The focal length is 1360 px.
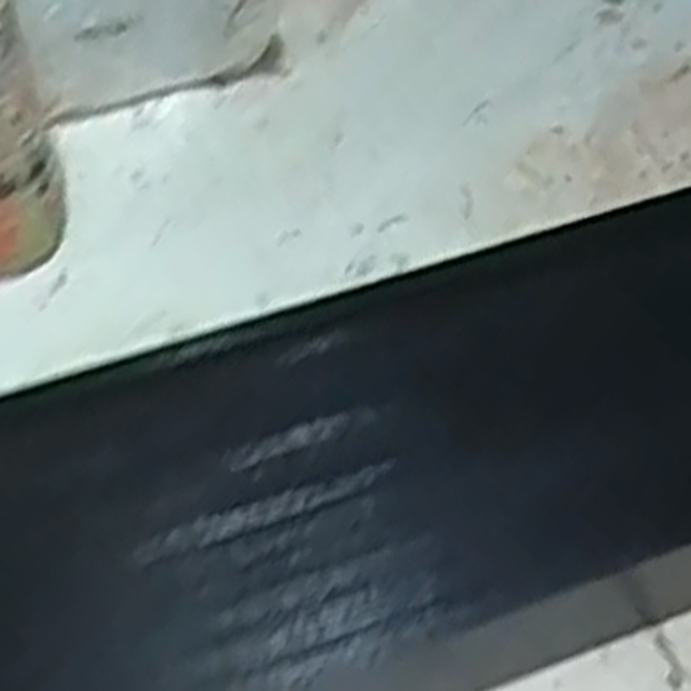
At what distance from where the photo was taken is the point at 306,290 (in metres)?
0.60

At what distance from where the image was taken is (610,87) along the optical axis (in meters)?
0.68

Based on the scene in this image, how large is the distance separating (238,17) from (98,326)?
0.17 meters

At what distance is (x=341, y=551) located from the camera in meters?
0.46

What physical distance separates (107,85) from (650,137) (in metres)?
0.27

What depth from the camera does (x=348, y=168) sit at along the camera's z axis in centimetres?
66.2

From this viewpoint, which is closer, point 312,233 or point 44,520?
point 44,520

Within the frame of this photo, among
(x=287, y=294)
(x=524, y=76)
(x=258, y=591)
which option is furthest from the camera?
(x=524, y=76)

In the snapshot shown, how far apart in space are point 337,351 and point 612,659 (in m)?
0.15

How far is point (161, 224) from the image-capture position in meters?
0.64

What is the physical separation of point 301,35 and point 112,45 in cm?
11.3

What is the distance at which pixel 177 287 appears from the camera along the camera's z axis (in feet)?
2.01

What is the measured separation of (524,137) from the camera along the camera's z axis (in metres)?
0.66

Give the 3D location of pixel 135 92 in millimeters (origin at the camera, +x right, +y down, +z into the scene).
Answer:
(-103, -125, 673)

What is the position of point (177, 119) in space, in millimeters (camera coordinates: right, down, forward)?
(-84, -114, 685)

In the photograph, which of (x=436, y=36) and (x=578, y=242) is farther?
(x=436, y=36)

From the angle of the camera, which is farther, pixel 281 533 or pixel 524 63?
pixel 524 63

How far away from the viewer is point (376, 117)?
2.233ft

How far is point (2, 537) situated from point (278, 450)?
5.05 inches

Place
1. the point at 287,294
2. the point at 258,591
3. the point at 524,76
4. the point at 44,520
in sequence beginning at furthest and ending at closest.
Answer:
the point at 524,76
the point at 287,294
the point at 44,520
the point at 258,591

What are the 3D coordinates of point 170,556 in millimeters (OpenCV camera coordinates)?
(-62, 75, 494)

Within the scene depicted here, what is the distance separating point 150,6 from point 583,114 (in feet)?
0.71

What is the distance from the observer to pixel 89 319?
599 millimetres
